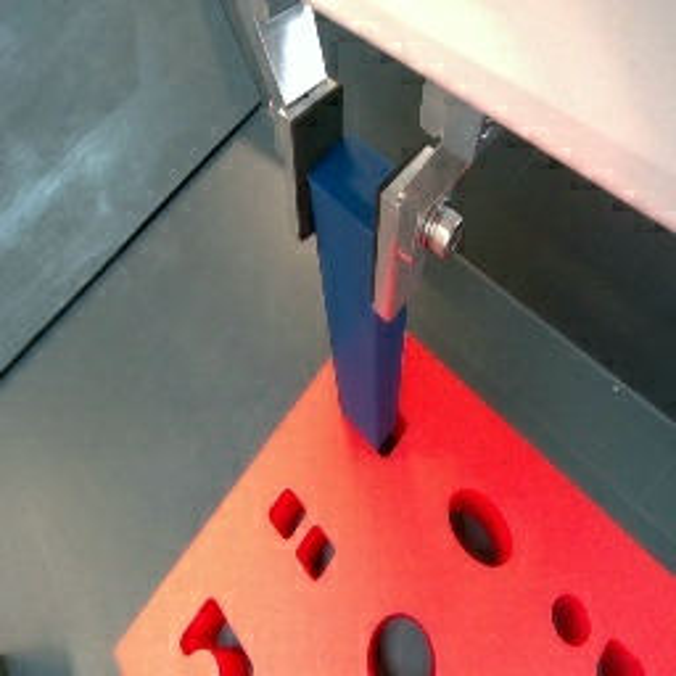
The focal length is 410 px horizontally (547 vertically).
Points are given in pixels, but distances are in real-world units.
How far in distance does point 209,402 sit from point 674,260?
326 mm

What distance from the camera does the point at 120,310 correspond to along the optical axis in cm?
39.2

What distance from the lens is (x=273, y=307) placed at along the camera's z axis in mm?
366

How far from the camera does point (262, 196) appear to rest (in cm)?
41.6

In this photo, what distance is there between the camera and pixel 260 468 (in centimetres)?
26.3

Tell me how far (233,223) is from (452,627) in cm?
32.2

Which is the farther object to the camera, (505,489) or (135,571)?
(135,571)

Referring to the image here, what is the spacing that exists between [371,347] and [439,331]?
0.177 meters

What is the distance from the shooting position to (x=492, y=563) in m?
0.257

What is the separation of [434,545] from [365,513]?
0.133 ft

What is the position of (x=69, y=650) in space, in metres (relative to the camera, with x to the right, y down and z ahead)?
(-0.184, 0.166, 0.288)

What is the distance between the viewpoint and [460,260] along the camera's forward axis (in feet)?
1.161

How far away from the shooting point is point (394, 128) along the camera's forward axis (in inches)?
13.72

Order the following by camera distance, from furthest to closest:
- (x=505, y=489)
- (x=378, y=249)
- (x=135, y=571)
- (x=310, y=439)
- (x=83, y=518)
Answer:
1. (x=83, y=518)
2. (x=135, y=571)
3. (x=310, y=439)
4. (x=505, y=489)
5. (x=378, y=249)

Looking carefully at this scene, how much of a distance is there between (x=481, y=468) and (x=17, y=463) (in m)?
0.374

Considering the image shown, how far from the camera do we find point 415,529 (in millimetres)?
235

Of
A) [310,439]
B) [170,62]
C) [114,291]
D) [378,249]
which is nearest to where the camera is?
[378,249]

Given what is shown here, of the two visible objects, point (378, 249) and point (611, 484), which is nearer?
point (378, 249)

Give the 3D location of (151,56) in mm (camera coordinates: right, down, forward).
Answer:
(-185, -218, 422)

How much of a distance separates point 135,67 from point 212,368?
256mm

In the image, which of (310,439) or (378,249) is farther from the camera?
(310,439)

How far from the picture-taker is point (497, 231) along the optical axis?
12.46 inches

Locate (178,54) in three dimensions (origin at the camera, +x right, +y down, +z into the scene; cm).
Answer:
(-16.1, -22.5, 43.2)
